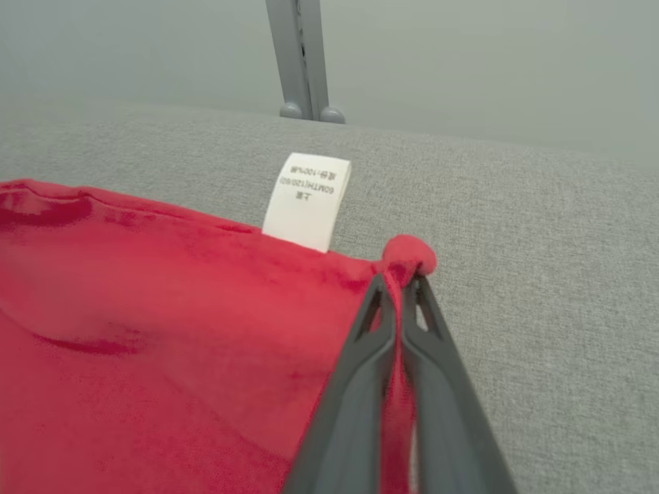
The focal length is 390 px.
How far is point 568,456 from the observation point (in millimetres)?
129

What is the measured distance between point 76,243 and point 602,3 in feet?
1.847

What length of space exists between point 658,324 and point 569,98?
0.443m

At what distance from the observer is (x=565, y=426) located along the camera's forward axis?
0.449 feet

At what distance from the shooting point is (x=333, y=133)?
31.3cm

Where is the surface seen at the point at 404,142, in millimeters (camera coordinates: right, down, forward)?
(60, -82, 300)

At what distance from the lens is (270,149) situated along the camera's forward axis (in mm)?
292

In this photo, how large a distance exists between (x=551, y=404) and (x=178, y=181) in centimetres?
24.1

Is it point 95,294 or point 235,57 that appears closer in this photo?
point 95,294

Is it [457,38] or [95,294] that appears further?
[457,38]

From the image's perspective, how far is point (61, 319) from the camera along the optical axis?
0.578 ft

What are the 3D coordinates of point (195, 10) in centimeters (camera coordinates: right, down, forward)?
(-19.1, -34.3, 59.1)

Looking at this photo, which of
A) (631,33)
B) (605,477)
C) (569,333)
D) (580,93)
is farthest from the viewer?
(580,93)

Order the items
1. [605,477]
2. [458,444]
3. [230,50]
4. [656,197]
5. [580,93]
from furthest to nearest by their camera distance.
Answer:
[230,50]
[580,93]
[656,197]
[605,477]
[458,444]

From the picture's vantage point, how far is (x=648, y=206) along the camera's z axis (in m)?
0.229

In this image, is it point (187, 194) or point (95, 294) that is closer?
point (95, 294)

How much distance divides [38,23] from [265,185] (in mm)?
707

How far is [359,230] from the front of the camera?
0.723 feet

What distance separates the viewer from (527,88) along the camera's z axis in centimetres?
50.3

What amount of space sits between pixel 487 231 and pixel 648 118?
1.516 feet

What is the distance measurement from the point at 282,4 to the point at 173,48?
0.206m

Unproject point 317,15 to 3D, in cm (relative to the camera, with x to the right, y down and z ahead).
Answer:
(-1.5, -31.6, 53.6)

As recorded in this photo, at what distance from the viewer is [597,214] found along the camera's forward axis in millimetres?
223
